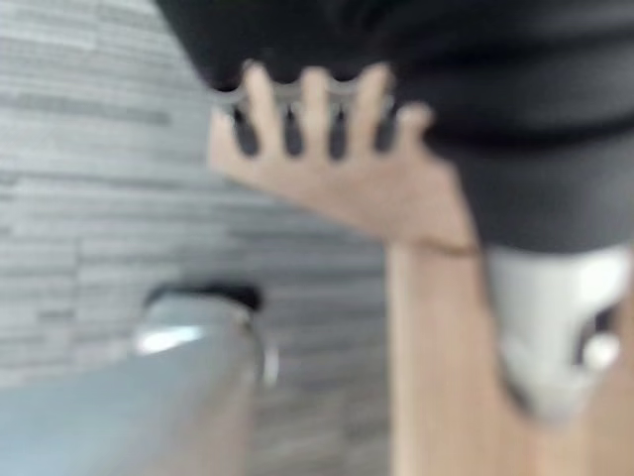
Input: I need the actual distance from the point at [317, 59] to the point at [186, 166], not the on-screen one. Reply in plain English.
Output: The distance from the point at [317, 59] to the point at [186, 166] is 51.1 centimetres.
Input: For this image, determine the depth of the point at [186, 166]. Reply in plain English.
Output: The point at [186, 166] has a depth from the camera of 52.8 centimetres.
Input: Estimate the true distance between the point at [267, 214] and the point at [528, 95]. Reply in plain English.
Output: Measured in 3D, the distance from the point at [267, 214] to the point at [528, 95] is 53.5 centimetres.
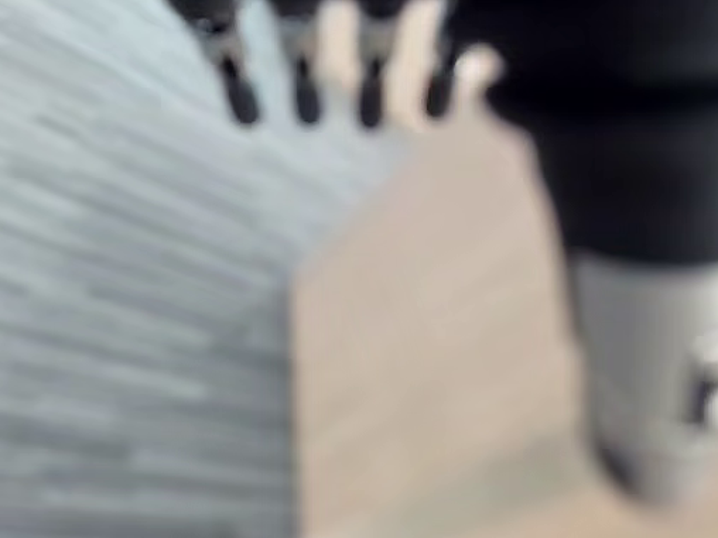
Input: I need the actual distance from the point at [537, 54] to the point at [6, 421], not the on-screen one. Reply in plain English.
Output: The distance from the point at [537, 54] to the point at [6, 421] is 75.6 centimetres.
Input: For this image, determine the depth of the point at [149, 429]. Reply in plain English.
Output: The point at [149, 429] has a depth from the camera of 69.0 centimetres.
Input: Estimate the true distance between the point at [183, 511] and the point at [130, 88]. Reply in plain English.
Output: Measured in 3D, the distance from the point at [183, 511] to the point at [130, 88] is 90.8 centimetres.
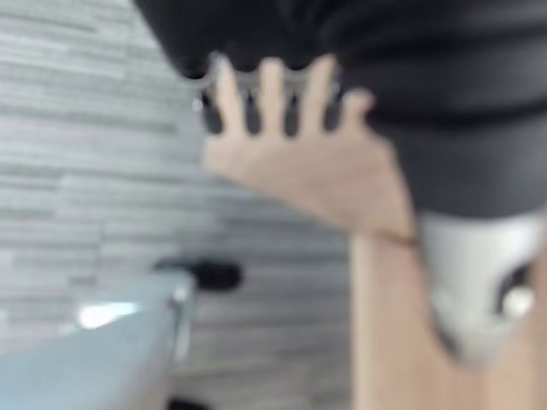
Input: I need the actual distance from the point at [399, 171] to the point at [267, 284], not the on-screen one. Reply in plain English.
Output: The distance from the point at [399, 171] to the point at [267, 284] is 54.1 centimetres.
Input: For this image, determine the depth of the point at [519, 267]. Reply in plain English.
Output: The point at [519, 267] has a depth from the camera of 10.0 centimetres.
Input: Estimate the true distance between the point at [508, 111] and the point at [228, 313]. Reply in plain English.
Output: Measured in 3D, the distance from the point at [508, 111] to the point at [228, 313] is 56.8 centimetres.
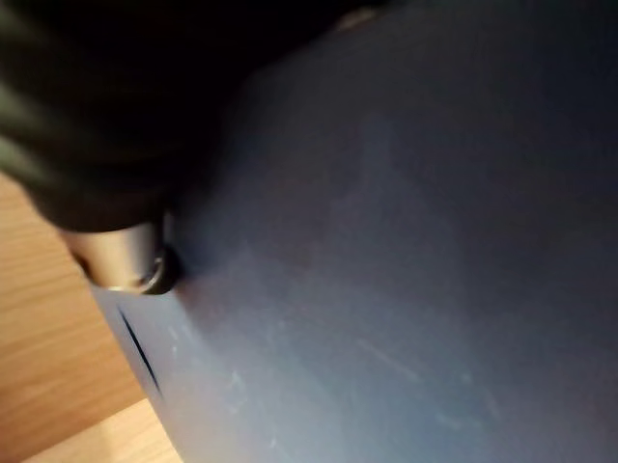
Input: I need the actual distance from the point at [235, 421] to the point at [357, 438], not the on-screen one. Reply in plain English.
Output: The distance from the point at [235, 421] to the point at [357, 438] is 6.2 centimetres.
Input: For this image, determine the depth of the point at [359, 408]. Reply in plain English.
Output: The point at [359, 408] has a depth from the camera of 6.2 centimetres.
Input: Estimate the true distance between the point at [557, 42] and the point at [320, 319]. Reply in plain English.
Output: Measured in 3D, the distance from the point at [557, 42] to the point at [320, 319] is 5.0 centimetres.
